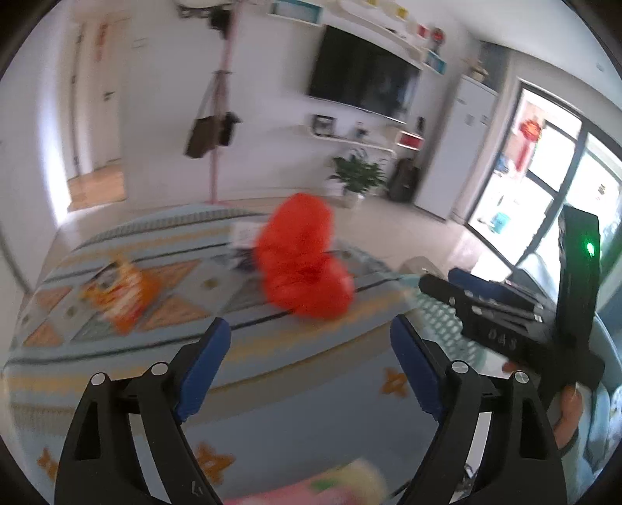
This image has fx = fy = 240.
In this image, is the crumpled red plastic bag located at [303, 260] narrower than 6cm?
No.

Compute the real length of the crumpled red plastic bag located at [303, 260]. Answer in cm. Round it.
14cm.

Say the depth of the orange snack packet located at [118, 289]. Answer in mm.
212mm.

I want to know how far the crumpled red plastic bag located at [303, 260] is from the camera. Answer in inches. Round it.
10in.

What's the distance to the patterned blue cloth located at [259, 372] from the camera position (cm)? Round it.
20cm.

